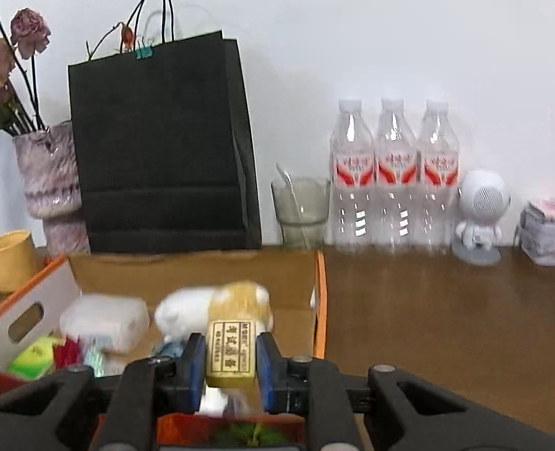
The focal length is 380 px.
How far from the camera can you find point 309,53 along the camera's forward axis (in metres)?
0.522

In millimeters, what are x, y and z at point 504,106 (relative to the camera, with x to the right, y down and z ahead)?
(363, -191, 498)

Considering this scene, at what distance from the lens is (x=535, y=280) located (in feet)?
1.470

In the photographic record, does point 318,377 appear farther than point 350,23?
No

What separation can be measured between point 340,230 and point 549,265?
0.353 metres

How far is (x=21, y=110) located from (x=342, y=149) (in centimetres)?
49.1

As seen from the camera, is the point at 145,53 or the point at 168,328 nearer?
the point at 168,328

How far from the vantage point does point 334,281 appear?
1.619 feet

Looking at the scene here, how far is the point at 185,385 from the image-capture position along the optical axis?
0.087 metres

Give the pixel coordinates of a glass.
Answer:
(301, 212)

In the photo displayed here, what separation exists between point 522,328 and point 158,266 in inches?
17.20

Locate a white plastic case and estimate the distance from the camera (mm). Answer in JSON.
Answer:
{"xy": [105, 319], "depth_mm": 357}

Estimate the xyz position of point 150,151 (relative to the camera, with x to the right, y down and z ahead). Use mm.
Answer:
(-171, -104, 490)

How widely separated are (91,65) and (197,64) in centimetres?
16.8

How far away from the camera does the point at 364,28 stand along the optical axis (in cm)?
49.7

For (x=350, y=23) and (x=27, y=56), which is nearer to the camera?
(x=27, y=56)

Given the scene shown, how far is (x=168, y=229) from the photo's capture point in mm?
524

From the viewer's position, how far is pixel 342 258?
557mm

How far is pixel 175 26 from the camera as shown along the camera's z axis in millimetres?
529
